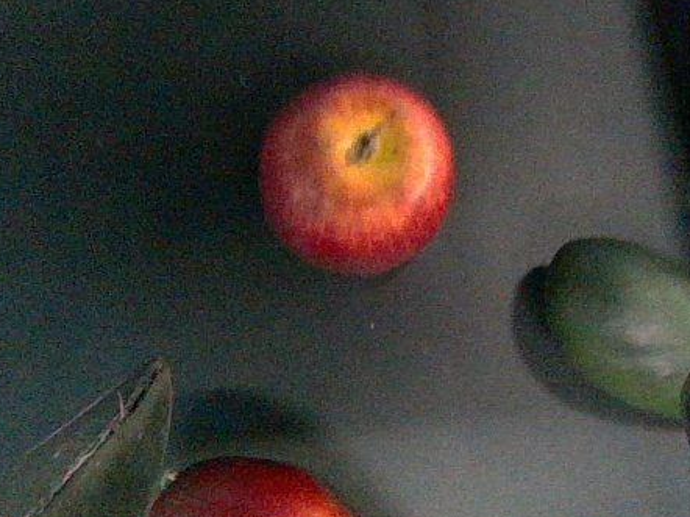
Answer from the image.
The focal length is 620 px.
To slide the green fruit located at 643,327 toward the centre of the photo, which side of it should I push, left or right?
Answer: right
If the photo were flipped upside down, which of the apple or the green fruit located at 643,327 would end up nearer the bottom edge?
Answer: the apple
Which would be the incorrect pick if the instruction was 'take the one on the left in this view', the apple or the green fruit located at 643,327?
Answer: the green fruit
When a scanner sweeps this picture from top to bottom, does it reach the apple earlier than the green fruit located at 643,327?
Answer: yes
